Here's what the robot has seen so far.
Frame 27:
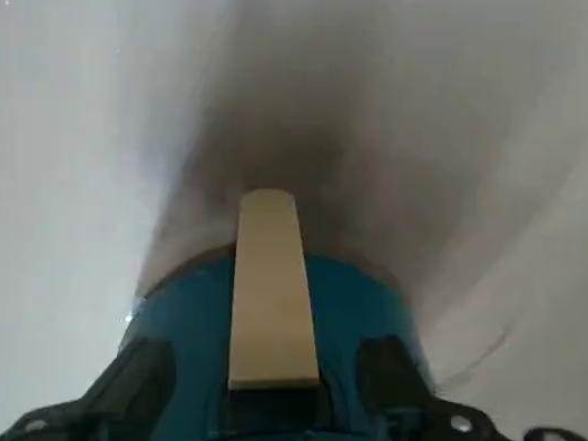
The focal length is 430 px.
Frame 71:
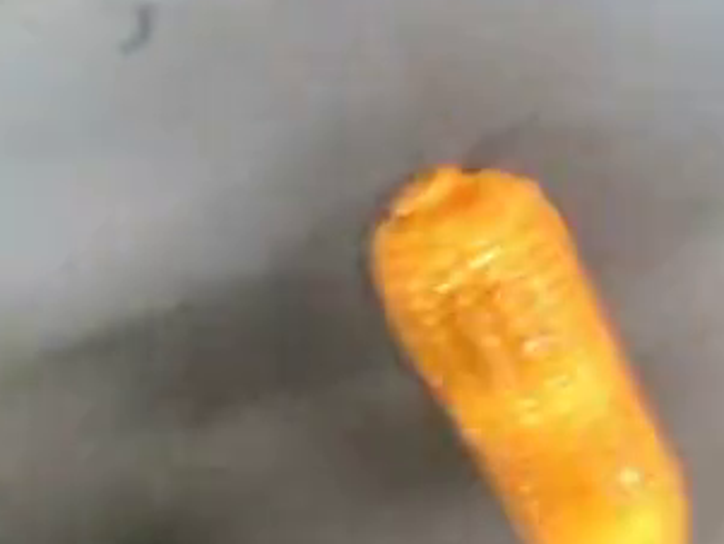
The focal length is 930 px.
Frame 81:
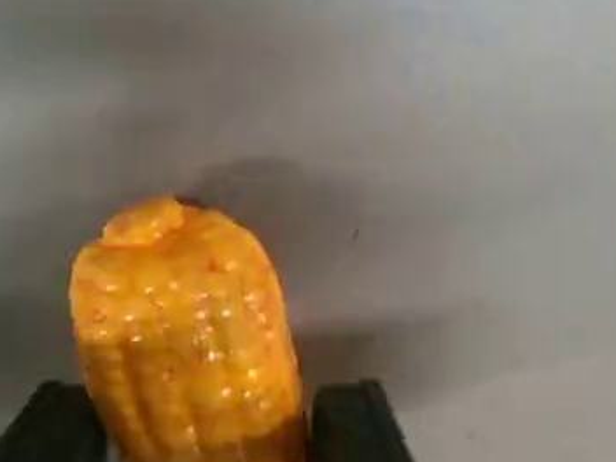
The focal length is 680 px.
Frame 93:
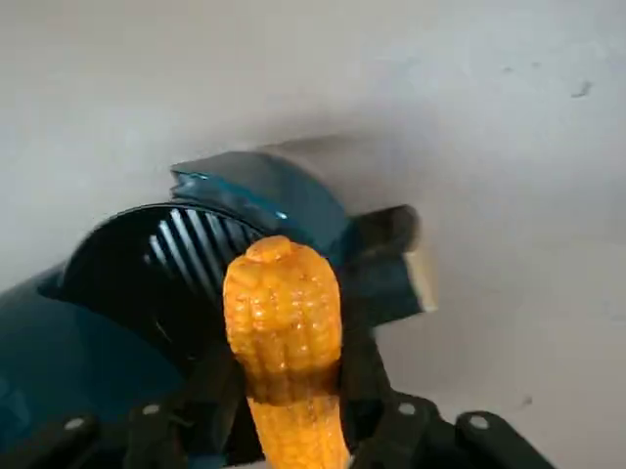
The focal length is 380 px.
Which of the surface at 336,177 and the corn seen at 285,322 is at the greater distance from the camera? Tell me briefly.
It's the surface at 336,177.
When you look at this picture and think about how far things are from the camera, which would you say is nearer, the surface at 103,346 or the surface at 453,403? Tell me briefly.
The nearer one is the surface at 103,346.
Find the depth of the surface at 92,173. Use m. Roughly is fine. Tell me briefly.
It's roughly 0.34 metres from the lens.
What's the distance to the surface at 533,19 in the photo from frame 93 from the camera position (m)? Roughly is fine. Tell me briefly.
Depth: 0.25 metres.
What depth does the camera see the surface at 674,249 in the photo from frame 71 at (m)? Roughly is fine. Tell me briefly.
Somewhere near 0.24 metres.
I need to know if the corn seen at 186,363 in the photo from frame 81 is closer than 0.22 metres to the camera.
Yes.
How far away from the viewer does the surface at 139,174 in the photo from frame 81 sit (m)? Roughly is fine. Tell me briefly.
Approximately 0.16 metres.
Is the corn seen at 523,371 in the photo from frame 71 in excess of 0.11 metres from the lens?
Yes.
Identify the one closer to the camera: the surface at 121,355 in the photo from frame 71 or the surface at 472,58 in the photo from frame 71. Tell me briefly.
the surface at 472,58 in the photo from frame 71
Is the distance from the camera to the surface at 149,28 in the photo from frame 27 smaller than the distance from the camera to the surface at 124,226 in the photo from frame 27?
Yes.
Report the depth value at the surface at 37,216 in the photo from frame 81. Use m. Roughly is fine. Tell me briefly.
The surface at 37,216 in the photo from frame 81 sits about 0.16 metres away.
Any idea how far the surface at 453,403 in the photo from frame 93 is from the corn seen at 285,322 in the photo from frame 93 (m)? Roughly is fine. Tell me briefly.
Somewhere around 0.30 metres.
